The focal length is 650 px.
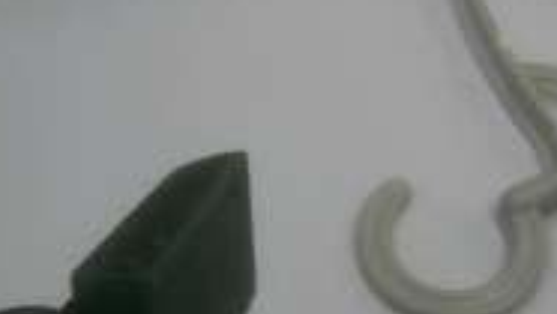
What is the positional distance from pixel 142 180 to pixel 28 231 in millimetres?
40

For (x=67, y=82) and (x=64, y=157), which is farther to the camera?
(x=67, y=82)

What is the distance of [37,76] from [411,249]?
0.171 meters

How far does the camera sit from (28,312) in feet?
0.247

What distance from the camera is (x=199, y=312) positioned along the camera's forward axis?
3.27 inches

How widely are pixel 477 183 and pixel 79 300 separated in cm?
18.9

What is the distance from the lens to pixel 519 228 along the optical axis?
0.215 meters

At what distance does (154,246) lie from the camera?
77 mm

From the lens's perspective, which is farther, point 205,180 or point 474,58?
point 474,58

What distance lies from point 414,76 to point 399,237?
0.274 feet

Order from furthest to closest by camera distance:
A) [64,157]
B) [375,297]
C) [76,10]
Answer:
[76,10] → [64,157] → [375,297]

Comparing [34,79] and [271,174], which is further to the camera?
[34,79]

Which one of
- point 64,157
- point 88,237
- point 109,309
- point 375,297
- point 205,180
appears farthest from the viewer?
point 64,157

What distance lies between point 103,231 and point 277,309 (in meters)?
0.067

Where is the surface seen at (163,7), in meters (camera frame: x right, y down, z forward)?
(-0.051, -0.069, 0.315)

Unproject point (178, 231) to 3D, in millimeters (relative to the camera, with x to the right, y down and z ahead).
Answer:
(-11, 9, 79)

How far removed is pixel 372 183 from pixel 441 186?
2.6 cm

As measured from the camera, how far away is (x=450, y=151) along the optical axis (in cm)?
24.8

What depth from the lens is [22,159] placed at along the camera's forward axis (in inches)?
10.24

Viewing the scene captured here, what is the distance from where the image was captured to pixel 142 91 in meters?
0.280

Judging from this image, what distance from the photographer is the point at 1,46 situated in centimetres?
30.2

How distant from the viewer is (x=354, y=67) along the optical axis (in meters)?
0.282

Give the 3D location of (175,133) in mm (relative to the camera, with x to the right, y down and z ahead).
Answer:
(-38, -9, 264)
